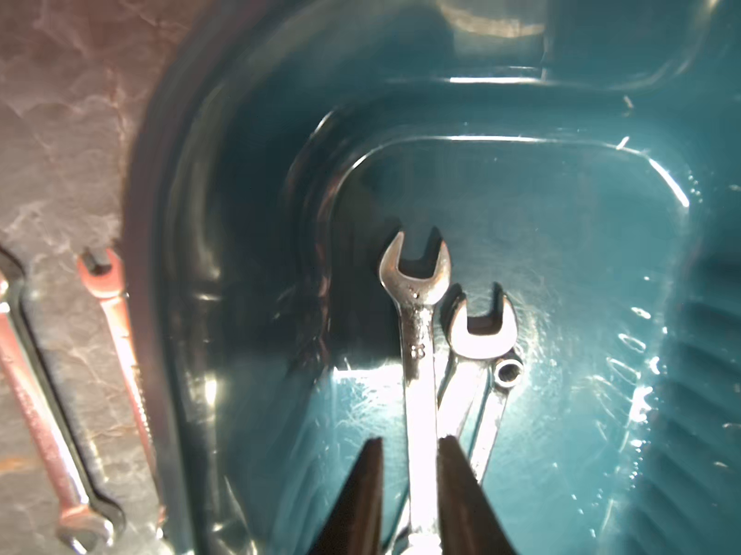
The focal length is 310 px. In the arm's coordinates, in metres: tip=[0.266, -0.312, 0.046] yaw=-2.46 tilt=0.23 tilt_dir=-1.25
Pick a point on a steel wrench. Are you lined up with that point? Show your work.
Steel wrench: at (103, 282)
Going straight down, the gripper lands at: (405, 395)
Gap right in the image: about -0.106 m
Gap up in the image: about 0.042 m
Image right, in the arm's axes = (cos(yaw), sin(yaw)) = (cos(-2.46), sin(-2.46)) = (-0.777, -0.630)
Image up, in the arm's axes = (-sin(yaw), cos(yaw)) = (0.630, -0.777)
Move = gap right * image right + gap up * image up = -0.106 * (-0.777, -0.630) + 0.042 * (0.630, -0.777) = (0.109, 0.034) m
New position = tip + move = (0.266, -0.312) + (0.109, 0.034) = (0.375, -0.278) m
Length of the move = sqrt(0.109^2 + 0.034^2) = 0.114 m
Lined up (within 0.02 m)? 0.114 >= 0.02, so no
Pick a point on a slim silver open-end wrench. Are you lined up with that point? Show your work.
Slim silver open-end wrench: at (91, 519)
Going straight down, the gripper lands at: (405, 395)
Gap right in the image: about -0.136 m
Gap up in the image: about -0.057 m
Image right, in the arm's axes = (cos(yaw), sin(yaw)) = (cos(-2.46), sin(-2.46)) = (-0.777, -0.630)
Image up, in the arm's axes = (-sin(yaw), cos(yaw)) = (0.630, -0.777)
Move = gap right * image right + gap up * image up = -0.136 * (-0.777, -0.630) + (-0.057) * (0.630, -0.777) = (0.070, 0.130) m
New position = tip + move = (0.266, -0.312) + (0.070, 0.130) = (0.336, -0.182) m
Length of the move = sqrt(0.070^2 + 0.130^2) = 0.148 m
Lined up (within 0.02 m)? 0.148 >= 0.02, so no
